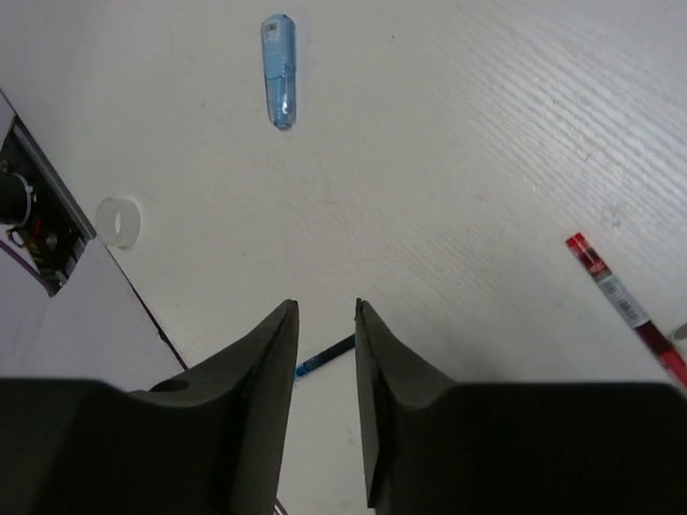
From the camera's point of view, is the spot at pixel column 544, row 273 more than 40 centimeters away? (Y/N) N.
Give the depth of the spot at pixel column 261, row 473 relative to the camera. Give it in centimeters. 8.6 centimeters.
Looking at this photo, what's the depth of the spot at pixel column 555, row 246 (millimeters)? 247 millimeters.
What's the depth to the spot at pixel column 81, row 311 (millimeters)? 498 millimeters.
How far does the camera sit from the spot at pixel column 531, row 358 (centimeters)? 25.6 centimeters.
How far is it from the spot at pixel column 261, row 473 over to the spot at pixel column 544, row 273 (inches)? 8.6 inches.
